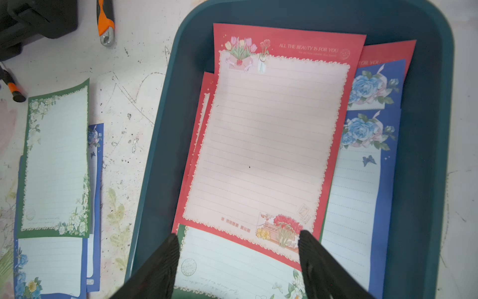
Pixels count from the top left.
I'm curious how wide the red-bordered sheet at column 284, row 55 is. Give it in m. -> Looks like 0.169 metres.
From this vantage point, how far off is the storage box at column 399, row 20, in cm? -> I'd estimate 15.0 centimetres.
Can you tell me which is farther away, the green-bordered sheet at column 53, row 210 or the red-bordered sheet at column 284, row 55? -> The green-bordered sheet is more distant.
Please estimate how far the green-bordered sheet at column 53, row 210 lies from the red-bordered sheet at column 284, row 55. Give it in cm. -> That's roughly 43.8 centimetres.
